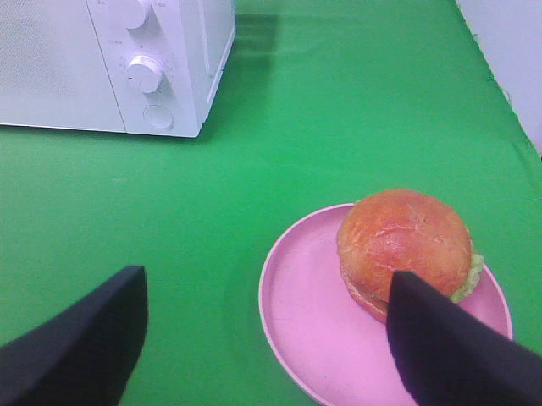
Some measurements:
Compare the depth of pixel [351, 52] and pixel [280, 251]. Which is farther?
Pixel [351, 52] is the farther one.
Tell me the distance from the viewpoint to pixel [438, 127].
Close to 0.573 m.
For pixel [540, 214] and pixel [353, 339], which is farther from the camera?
Pixel [540, 214] is further.
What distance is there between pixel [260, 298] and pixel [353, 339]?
0.088 m
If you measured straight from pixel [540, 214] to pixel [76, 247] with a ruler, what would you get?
Approximately 0.497 m.
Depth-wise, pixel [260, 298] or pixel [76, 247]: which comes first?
The closer one is pixel [260, 298].
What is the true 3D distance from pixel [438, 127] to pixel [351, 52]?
That's roughly 0.219 m.
